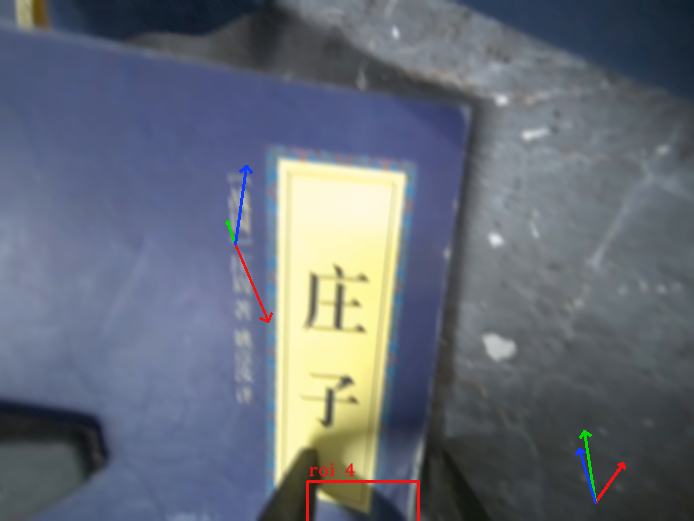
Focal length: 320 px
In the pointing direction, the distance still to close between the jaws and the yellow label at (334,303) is 0.8cm.
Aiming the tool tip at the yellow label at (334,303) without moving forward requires 1.0cm left and 4.7cm up.
